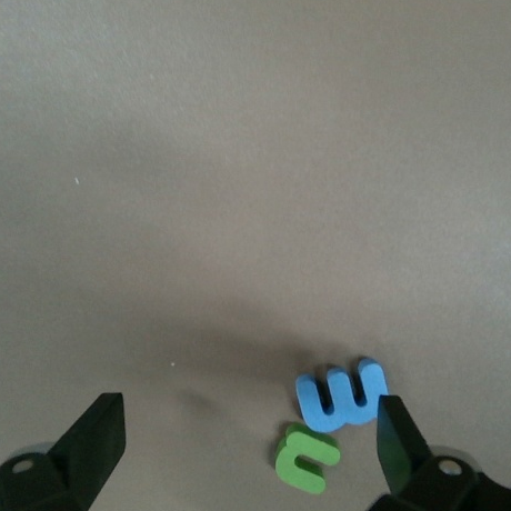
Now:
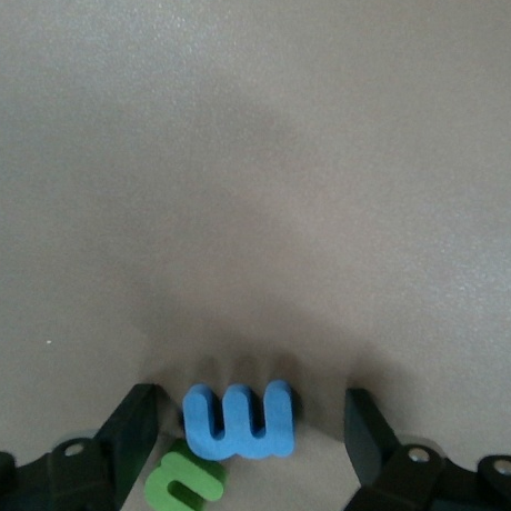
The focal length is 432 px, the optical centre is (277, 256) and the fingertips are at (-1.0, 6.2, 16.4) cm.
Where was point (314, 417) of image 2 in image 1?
[402, 382]
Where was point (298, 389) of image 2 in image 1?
[385, 362]
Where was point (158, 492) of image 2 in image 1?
[287, 468]
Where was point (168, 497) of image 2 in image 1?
[296, 469]
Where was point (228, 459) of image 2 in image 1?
[340, 428]
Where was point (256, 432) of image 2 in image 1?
[359, 402]
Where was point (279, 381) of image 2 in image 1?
[368, 358]
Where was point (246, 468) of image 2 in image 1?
[355, 433]
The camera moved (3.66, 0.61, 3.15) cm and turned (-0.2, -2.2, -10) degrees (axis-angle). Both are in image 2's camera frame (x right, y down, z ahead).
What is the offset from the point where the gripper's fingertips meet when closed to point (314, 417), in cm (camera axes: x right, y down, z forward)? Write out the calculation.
In image 1: (402, 382)
Lens distortion: small
Corrected for the turn = (402, 382) rotated by (0.2, 2.2, 10) degrees = (396, 403)
Disparity in x = 396 − 314 = 82 px
Pixels from centre = 396 − 277 = 119 px
Depth = (focal length × move right − pixels from centre × move ahead) ÷ disparity = (432 × 3.66 − 119 × 3.15) ÷ 82 = (1581.12 − 374.85) ÷ 82 = 1206.27 ÷ 82 = 14.7 cm
Right of the camera = (x − centre x) × depth ÷ focal length = (314 − 277) × 14.7 ÷ 432 = 1.3 cm
Down from the camera = (y − centre y) × depth ÷ focal length = (417 − 256) × 14.7 ÷ 432 = 5.5 cm
From the fingertips = (right, down, depth) − fingertips = (1.3, 5.5, 14.7) − (-1.0, 6.2, 16.4) = (2.3, -0.7, -1.7) cm
If I closed now, would that point be between the fingertips? maybe
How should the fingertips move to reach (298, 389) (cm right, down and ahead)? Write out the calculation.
In image 1: (385, 362)
Lens distortion: small
Corrected for the turn = (385, 362) rotated by (0.2, 2.2, 10) degrees = (382, 380)
Disparity in x = 382 − 298 = 84 px
Pixels from centre = 382 − 277 = 105 px
Depth = (focal length × move right − pixels from centre × move ahead) ÷ disparity = (432 × 3.66 − 105 × 3.15) ÷ 84 = (1581.12 − 330.75) ÷ 84 = 1250.37 ÷ 84 = 14.9 cm
Right of the camera = (x − centre x) × depth ÷ focal length = (298 − 277) × 14.9 ÷ 432 = 0.7 cm
Down from the camera = (y − centre y) × depth ÷ focal length = (389 − 256) × 14.9 ÷ 432 = 4.6 cm
From the fingertips = (right, down, depth) − fingertips = (0.7, 4.6, 14.9) − (-1.0, 6.2, 16.4) = (1.7, -1.6, -1.5) cm
If I closed now, would that point be between the fingertips? maybe
